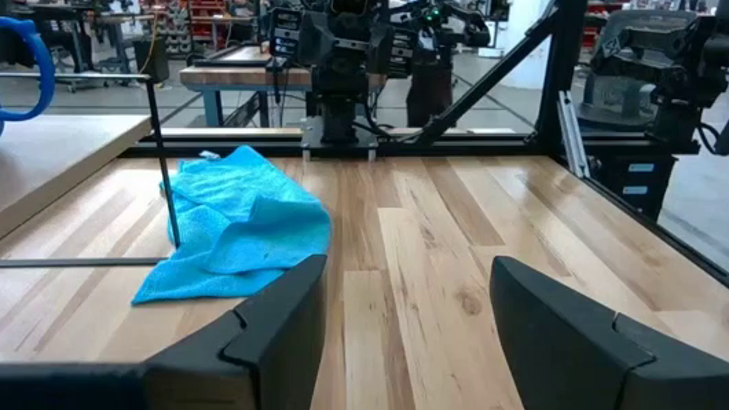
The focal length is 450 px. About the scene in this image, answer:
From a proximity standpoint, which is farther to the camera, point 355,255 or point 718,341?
point 355,255

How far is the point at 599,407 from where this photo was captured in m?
0.062

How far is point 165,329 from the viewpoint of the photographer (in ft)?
1.159

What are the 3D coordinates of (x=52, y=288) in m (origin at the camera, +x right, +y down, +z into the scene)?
(-0.277, 0.074, 0.401)

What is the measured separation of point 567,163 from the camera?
0.728 metres

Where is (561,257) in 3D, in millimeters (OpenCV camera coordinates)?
(205, 55, 456)

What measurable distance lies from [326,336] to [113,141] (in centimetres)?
21.0

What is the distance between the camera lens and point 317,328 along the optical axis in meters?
0.093

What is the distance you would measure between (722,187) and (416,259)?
11.048ft

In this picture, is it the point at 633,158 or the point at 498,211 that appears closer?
the point at 498,211

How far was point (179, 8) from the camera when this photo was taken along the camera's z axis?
460.7 centimetres

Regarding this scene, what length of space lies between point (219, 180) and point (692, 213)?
282.8 cm

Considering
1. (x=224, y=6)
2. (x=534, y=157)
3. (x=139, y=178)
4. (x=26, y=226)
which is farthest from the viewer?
(x=224, y=6)

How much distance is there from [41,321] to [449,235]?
38.3cm

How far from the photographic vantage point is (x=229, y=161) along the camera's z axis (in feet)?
2.267

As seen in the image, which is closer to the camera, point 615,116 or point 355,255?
point 355,255

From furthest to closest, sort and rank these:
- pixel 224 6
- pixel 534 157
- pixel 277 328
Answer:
pixel 224 6
pixel 534 157
pixel 277 328

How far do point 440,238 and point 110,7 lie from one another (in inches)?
208.10

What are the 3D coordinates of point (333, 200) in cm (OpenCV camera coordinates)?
(-4.0, -0.6, 58.6)

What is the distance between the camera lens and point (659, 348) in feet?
0.199

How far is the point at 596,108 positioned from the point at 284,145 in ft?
8.192

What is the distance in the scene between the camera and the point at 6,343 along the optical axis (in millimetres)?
338

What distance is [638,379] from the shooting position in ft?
0.176
